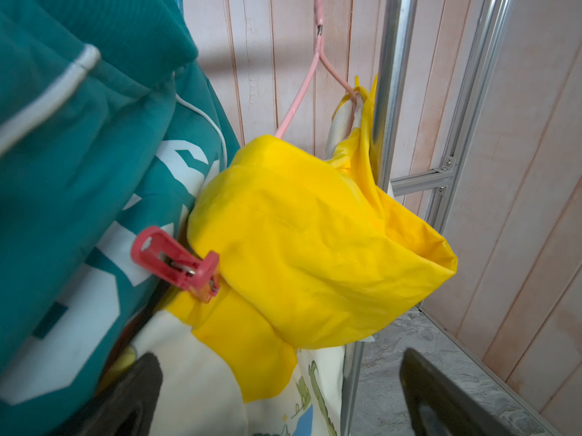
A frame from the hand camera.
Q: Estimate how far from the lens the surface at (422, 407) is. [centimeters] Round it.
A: 8cm.
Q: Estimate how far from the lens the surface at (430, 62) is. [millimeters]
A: 500mm.
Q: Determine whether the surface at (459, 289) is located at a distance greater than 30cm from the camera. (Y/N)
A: Y.
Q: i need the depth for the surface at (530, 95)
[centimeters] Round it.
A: 47cm.
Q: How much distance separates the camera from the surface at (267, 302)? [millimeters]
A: 116mm.
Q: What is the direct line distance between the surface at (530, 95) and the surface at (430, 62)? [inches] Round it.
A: 7in.
